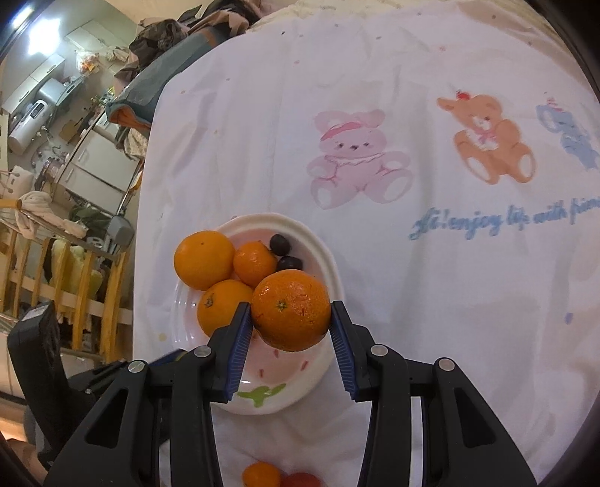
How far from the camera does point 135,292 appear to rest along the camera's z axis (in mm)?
340

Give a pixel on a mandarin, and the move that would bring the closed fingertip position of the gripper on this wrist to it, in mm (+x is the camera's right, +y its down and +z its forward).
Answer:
[290, 308], offset (-1, -9, -24)

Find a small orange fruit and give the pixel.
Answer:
[260, 474]

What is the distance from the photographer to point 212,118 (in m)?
0.363

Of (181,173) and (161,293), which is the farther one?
(181,173)

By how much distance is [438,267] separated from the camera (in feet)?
0.492

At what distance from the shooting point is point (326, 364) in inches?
6.07

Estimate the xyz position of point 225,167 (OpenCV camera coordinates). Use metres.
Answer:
(-0.094, -0.117, 0.308)

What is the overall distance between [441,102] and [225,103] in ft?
1.217

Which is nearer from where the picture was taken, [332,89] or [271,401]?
[271,401]

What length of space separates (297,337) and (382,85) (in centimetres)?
32.2

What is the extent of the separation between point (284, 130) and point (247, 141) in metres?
0.060

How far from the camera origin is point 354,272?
7.47 inches

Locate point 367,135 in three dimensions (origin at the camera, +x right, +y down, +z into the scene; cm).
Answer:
(8.6, -12.9, 22.8)

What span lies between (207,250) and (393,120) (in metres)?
0.248

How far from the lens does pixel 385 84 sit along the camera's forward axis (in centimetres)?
23.7

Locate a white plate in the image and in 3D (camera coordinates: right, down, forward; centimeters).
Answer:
[326,262], at (2.9, 1.1, 18.7)

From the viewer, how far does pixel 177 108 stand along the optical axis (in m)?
0.343

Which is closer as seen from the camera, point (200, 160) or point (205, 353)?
point (205, 353)

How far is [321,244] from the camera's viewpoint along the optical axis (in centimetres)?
19.2
